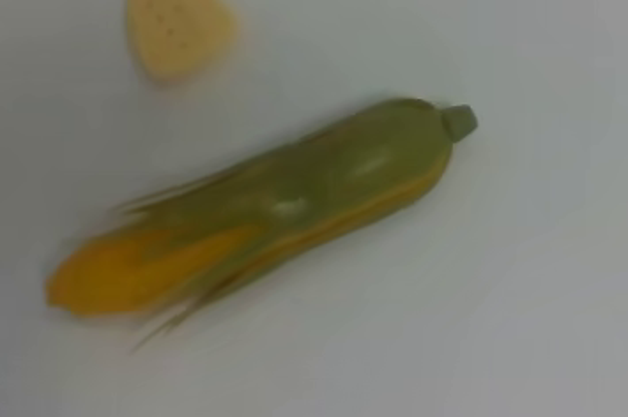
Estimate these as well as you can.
Can you tell whether the corn cob is broader than 10 centimetres?
(a) Yes
(b) No
=> b
Along whichever side is longest, how long is the corn cob?
(a) 31.6 centimetres
(b) 19.8 centimetres
=> b
what depth is the corn cob at
(a) 163.3 centimetres
(b) 46.7 centimetres
(c) 305.3 centimetres
(d) 87.4 centimetres
=> b
